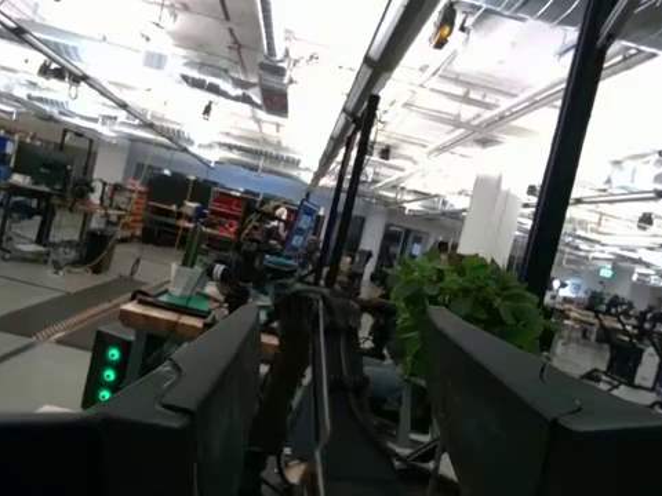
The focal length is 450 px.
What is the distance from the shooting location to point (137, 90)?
545.5 centimetres

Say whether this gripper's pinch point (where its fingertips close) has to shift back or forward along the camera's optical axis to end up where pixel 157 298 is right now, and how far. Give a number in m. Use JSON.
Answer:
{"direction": "forward", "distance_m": 1.785}

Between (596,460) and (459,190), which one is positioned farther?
(459,190)

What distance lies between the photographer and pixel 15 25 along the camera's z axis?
4660 mm

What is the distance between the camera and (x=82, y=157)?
215.43 inches

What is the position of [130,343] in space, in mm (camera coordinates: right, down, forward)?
(-1082, 516, 2344)

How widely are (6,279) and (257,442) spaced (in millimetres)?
4841

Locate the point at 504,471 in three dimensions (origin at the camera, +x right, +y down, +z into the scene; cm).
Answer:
(2.7, 3.5, 7.1)

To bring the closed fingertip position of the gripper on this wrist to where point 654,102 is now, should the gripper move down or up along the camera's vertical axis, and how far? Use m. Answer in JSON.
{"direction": "up", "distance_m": 1.115}

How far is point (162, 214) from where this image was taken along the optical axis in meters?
5.693

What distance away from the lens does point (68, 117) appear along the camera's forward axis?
5.461 metres

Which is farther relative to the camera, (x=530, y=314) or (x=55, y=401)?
(x=55, y=401)

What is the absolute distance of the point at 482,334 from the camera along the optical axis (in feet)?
0.295

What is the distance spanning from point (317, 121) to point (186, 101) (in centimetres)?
166.1

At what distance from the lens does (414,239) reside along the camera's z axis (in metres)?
5.480

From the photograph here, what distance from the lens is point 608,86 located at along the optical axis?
336.9 centimetres

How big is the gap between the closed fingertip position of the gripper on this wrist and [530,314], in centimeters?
50.2

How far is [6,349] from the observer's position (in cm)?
291.1

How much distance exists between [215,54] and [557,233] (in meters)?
5.036

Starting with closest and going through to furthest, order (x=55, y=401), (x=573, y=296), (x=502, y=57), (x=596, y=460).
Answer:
(x=596, y=460)
(x=55, y=401)
(x=502, y=57)
(x=573, y=296)

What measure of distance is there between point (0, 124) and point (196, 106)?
7.714ft

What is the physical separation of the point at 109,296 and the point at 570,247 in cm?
503.1

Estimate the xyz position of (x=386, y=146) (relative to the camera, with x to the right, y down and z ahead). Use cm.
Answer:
(66.8, -122.7, 545.2)

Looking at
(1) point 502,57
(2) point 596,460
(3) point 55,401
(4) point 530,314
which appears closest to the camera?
(2) point 596,460

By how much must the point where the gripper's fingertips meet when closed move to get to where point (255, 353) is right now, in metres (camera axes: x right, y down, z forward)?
(-0.021, 0.002, -0.018)

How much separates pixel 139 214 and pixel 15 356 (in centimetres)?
302.8

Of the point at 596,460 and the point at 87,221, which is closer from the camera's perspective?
the point at 596,460
